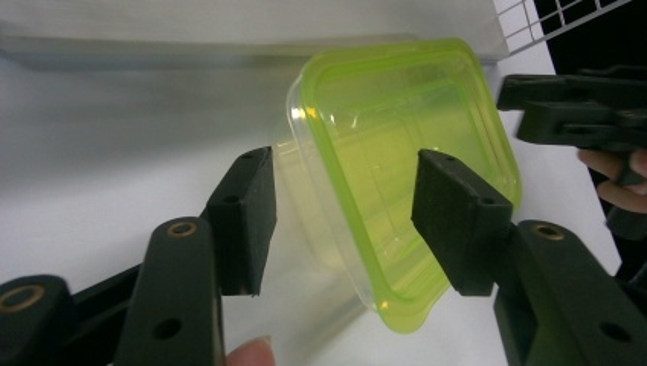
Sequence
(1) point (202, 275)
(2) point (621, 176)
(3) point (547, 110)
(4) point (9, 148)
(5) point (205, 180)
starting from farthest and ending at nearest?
(2) point (621, 176), (3) point (547, 110), (5) point (205, 180), (4) point (9, 148), (1) point (202, 275)

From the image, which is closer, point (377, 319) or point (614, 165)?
point (377, 319)

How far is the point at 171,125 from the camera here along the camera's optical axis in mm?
135

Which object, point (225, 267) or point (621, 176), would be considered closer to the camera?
point (225, 267)

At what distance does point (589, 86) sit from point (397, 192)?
0.477 ft

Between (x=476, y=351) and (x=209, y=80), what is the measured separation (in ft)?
0.81

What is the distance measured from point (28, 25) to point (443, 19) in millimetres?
263

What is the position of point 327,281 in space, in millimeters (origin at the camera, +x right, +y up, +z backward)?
(2, -50, -167)

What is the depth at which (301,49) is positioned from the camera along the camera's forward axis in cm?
17.2

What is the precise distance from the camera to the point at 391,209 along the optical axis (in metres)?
0.20

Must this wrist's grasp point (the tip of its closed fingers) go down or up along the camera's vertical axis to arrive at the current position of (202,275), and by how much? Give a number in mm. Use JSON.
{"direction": "down", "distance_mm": 22}

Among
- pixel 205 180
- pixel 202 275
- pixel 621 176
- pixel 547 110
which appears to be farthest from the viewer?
pixel 621 176

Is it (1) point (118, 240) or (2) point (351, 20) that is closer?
(1) point (118, 240)

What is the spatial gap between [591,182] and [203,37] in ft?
1.86

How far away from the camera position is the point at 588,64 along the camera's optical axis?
525 mm

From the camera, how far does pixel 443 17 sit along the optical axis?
0.873ft

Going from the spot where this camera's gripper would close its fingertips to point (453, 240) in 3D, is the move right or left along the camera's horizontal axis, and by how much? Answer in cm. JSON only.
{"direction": "right", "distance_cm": 2.9}

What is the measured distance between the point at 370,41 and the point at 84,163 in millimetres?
164

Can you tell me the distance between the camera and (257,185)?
8.9 cm

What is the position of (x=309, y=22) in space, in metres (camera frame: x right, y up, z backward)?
(-0.008, 0.085, -0.174)

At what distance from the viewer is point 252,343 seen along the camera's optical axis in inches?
5.37

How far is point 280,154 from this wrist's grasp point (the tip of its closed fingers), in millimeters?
64

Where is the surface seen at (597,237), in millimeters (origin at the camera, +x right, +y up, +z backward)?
(377, -74, -453)

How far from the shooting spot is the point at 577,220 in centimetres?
41.9

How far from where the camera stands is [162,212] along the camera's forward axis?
12.7cm

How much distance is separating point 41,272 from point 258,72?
0.12 m

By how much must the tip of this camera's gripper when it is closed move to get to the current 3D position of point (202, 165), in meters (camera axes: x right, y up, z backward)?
(-0.056, 0.003, -0.032)
